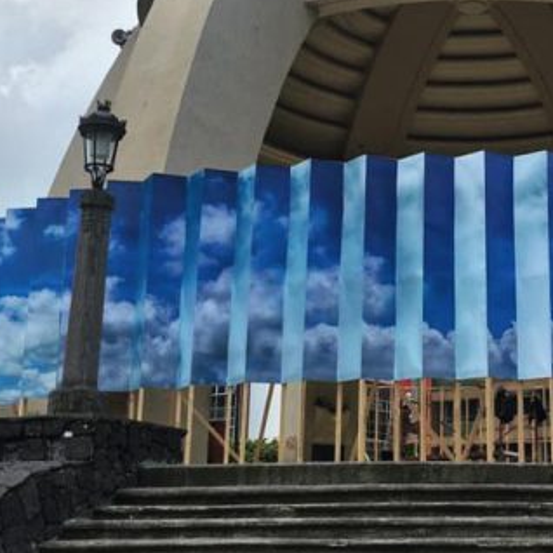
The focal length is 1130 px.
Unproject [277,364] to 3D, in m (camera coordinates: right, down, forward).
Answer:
(0.01, 0.89, 11.46)

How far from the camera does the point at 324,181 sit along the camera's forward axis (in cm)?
1173

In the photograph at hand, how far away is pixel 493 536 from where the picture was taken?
748cm

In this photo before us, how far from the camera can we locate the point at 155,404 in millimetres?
12963

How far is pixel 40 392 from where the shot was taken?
12.6 m

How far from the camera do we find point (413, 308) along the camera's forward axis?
1127 centimetres

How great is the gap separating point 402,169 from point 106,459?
14.9 ft

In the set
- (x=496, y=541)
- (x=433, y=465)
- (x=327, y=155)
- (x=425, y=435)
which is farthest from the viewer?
(x=327, y=155)

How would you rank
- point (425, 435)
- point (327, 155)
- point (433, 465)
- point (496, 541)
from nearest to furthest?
point (496, 541), point (433, 465), point (425, 435), point (327, 155)

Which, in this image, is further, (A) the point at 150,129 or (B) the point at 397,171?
(A) the point at 150,129

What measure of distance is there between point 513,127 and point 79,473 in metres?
16.2

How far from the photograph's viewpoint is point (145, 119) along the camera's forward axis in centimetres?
1429

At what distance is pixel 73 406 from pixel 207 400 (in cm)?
402

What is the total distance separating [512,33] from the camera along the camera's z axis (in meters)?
20.6

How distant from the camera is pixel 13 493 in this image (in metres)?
7.79

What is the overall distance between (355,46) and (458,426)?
10375 millimetres

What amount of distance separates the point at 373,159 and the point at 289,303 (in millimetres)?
1726

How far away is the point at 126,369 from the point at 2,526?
453 cm

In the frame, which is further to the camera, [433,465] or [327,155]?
[327,155]

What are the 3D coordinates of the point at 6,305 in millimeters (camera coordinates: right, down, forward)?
(-3053, 320, 12938)

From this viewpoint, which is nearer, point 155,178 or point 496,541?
point 496,541

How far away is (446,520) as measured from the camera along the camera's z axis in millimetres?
7583

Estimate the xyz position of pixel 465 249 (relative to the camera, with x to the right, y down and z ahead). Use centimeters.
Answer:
(191, -27, 1133)
